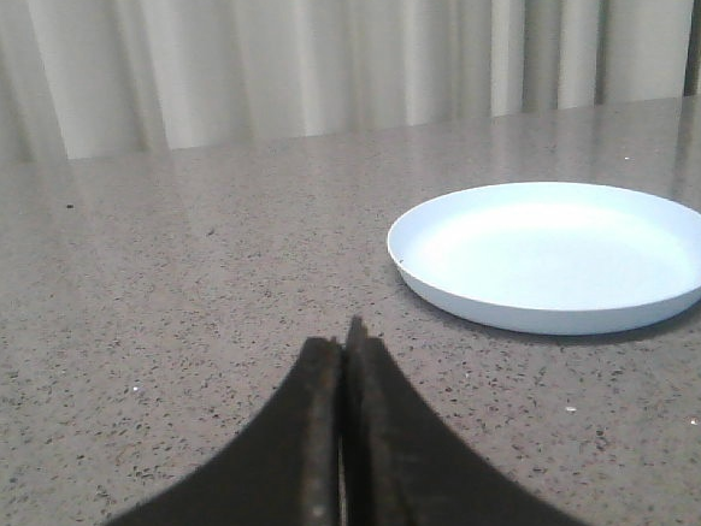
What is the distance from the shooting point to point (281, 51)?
71.7 centimetres

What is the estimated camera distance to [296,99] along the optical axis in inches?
29.12

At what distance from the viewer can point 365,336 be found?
12.0cm

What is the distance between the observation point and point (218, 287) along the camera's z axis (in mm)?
366

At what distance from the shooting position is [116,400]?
0.270m

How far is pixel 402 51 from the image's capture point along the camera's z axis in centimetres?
71.8

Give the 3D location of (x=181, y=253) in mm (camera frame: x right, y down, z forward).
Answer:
(-121, -7, 423)

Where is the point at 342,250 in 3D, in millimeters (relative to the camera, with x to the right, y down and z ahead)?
(-5, -8, 400)

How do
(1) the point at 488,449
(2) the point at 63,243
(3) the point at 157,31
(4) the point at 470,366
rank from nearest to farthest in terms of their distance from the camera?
(1) the point at 488,449, (4) the point at 470,366, (2) the point at 63,243, (3) the point at 157,31

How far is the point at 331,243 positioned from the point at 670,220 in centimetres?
21.6

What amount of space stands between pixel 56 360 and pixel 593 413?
25.6cm

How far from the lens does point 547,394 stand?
9.70 inches

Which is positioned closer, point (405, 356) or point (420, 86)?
point (405, 356)

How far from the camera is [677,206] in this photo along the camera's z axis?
0.362 metres

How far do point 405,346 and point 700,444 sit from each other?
12.5cm

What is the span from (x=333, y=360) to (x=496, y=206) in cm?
34.1

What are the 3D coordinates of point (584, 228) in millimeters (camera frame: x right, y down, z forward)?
(156, -23, 396)

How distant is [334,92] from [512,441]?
592 mm

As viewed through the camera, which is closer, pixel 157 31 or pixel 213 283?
pixel 213 283

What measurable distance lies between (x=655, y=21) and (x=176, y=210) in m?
0.615

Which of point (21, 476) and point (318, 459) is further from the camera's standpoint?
point (21, 476)

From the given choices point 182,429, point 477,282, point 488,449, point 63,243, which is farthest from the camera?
point 63,243

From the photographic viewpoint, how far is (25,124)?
762 millimetres
